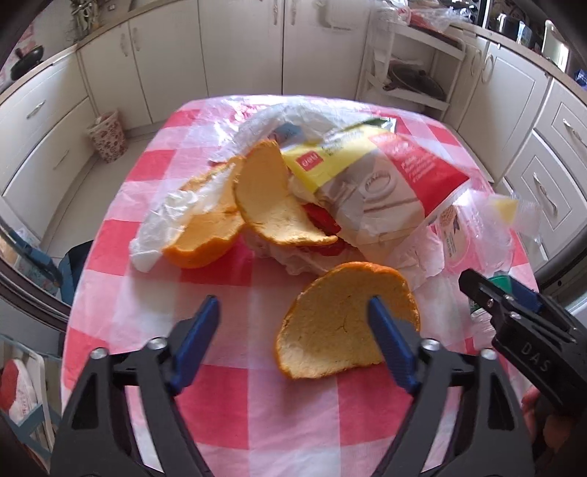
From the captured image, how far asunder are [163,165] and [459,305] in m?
0.32

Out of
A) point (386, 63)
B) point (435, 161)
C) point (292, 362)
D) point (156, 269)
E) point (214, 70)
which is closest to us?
point (292, 362)

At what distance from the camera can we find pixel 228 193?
0.515ft

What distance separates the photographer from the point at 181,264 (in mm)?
123

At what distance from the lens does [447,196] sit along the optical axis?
0.401 ft

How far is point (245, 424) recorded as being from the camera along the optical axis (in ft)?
0.32

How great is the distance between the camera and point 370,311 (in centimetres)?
10.3

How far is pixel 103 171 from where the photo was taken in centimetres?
86.7

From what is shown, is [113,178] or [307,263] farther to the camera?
[113,178]

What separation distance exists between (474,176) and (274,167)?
0.30 metres

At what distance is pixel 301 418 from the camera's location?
3.99 inches

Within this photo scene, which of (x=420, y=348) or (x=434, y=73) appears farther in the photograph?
(x=434, y=73)

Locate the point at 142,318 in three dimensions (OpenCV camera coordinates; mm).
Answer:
(-106, 57, 128)

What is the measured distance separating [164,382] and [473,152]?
3.400 ft

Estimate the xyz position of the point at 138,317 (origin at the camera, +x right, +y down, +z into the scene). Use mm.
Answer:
(-110, 57, 128)

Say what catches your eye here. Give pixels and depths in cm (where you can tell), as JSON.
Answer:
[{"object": "large orange peel", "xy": [338, 330], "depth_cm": 11.5}, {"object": "patterned bin", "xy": [108, 136]}, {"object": "red-and-white checked tablecloth", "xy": [257, 421], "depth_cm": 9.9}, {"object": "white plastic bag", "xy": [161, 220], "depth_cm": 13.4}]

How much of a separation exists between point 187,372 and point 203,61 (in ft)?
3.81

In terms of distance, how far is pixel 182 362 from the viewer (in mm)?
65
